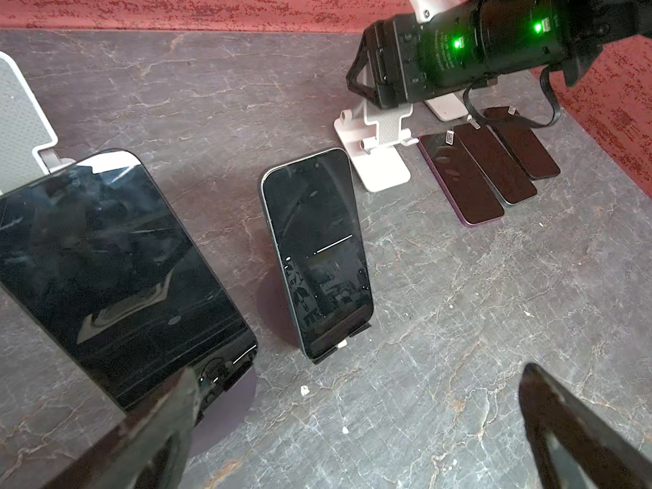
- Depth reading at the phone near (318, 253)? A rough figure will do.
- ~9 inches.
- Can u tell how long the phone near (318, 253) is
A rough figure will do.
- ~6 inches.
